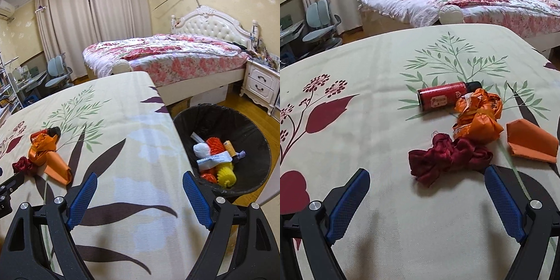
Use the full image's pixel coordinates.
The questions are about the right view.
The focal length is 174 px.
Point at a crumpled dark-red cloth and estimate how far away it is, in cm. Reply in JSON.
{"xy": [447, 155], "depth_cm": 12.8}
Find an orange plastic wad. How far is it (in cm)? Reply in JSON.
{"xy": [478, 117], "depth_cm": 13.6}
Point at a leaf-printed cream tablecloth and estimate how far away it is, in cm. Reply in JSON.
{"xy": [373, 109], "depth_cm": 20.2}
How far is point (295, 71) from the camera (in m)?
0.329
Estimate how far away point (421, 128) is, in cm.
17.7
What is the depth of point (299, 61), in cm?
37.0
